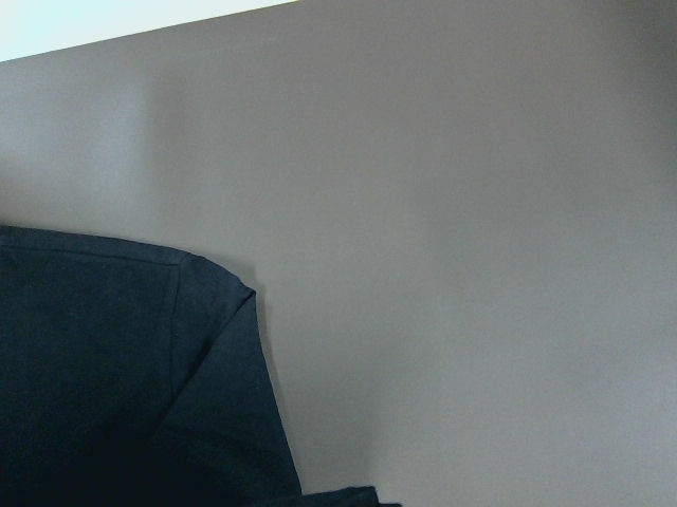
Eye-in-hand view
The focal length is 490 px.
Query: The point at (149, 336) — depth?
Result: 13.4 in
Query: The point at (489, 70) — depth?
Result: 16.2 in
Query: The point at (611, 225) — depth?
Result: 14.7 in
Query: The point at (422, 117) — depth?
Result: 15.7 in
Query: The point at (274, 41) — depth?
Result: 16.4 in
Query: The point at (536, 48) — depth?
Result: 16.5 in
